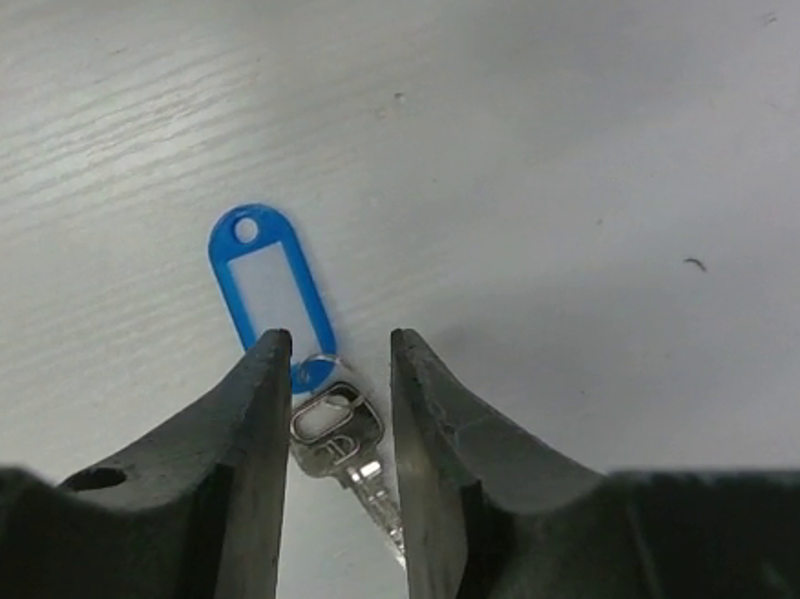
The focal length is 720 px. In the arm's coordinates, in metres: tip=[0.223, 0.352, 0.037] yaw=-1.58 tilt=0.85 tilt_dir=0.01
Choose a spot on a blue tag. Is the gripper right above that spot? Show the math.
Blue tag: at (254, 251)
Going straight down, the gripper lands at: (345, 324)
Error right in the picture ≈ -0.022 m
Error up in the picture ≈ 0.019 m
Picture right, in the arm's axes = (cos(yaw), sin(yaw)) = (cos(-1.58), sin(-1.58)) = (-0.009, -1.000)
Picture up, in the arm's axes = (-sin(yaw), cos(yaw)) = (1.000, -0.009)
Move = error right × picture right + error up × picture up = -0.022 × (-0.009, -1.000) + 0.019 × (1.000, -0.009) = (0.019, 0.022) m
New position = tip + move = (0.223, 0.352) + (0.019, 0.022) = (0.242, 0.374) m
Length of the move = √(0.019² + 0.022²) = 0.029 m
Lined up (within 0.02 m)? 0.029 ≥ 0.02, so no
